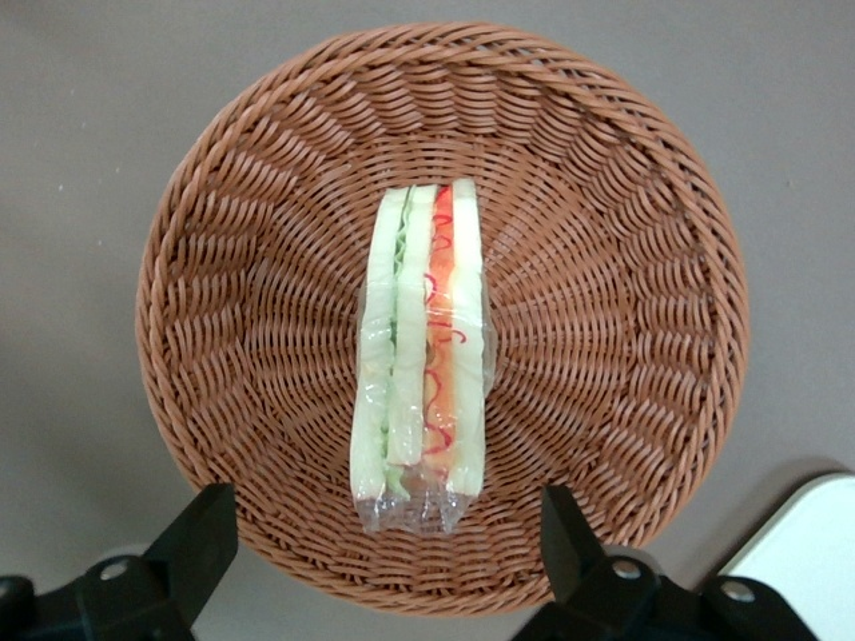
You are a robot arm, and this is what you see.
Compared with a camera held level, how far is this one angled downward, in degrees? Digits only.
78
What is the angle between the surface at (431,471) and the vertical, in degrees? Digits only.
66
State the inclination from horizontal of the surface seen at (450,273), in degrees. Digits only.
40
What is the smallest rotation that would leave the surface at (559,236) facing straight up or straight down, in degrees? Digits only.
6
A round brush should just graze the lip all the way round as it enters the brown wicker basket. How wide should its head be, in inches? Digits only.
10.7
